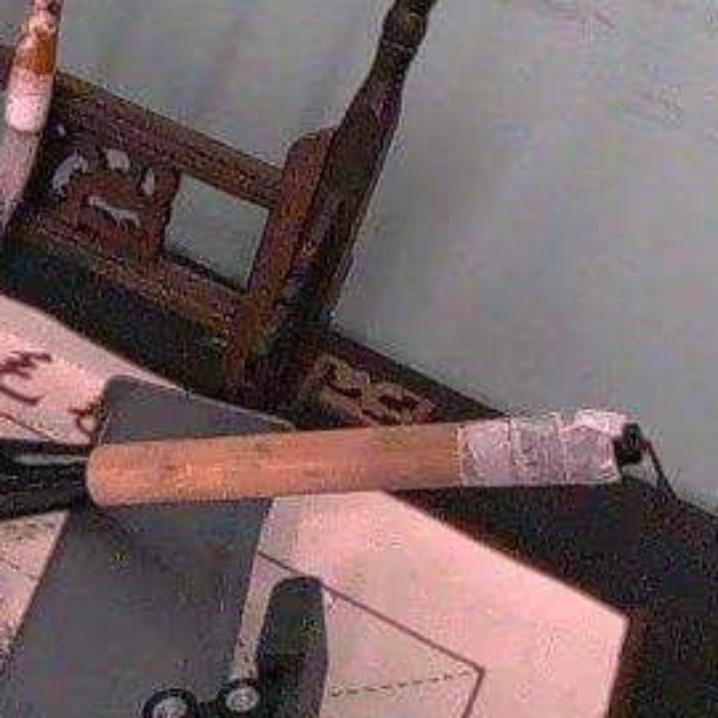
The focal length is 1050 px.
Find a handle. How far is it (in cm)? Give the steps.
Pixel: (554, 448)
Endpoints: (88, 471), (628, 446)
Apparent size = √((628 − 88)² + (471 − 446)²) = 541 px
Real size ≈ 11.3 cm
Depth = focal length × real size / apparent size = 1050 × 11.3 / 541 = 21.9 cm
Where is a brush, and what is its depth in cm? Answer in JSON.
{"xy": [33, 57], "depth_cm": 30.3}
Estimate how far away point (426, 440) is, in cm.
21.2
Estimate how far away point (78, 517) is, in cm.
23.0
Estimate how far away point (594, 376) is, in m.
0.439
